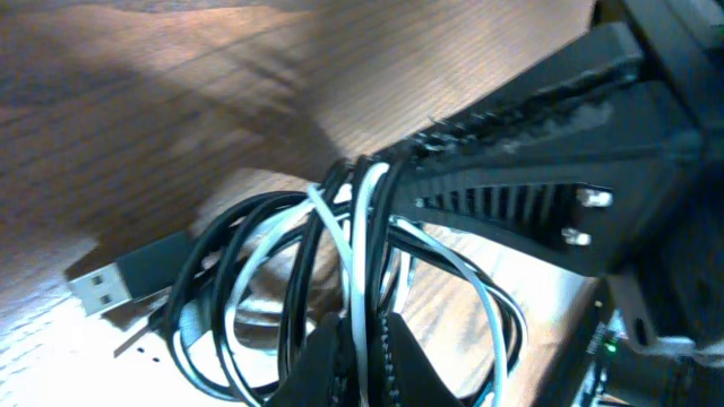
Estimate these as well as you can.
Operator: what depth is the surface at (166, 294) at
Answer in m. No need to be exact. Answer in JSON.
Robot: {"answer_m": 0.12}
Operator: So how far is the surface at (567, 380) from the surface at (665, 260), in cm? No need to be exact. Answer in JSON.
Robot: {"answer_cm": 35}
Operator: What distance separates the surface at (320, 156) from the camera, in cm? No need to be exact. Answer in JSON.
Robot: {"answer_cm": 16}
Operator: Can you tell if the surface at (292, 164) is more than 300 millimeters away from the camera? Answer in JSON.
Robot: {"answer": false}
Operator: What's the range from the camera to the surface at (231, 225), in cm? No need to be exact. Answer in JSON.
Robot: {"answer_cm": 12}
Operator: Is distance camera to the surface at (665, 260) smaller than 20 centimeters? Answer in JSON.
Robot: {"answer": true}
